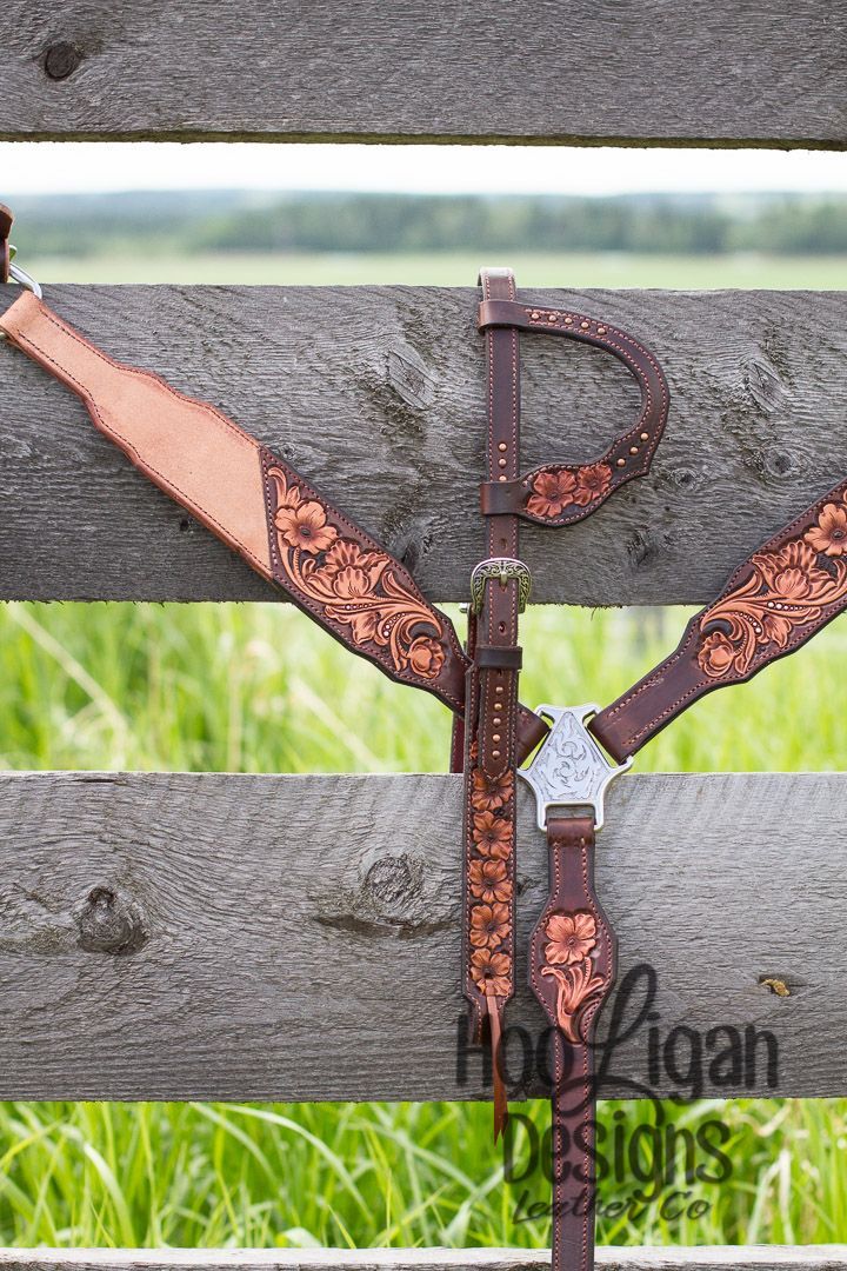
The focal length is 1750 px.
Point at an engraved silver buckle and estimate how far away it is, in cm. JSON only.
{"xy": [571, 764], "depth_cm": 98.6}
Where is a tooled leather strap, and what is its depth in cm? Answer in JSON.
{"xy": [495, 714], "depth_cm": 96.4}
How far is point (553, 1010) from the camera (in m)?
0.972
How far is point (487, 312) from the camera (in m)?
0.982
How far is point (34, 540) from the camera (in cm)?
98.3
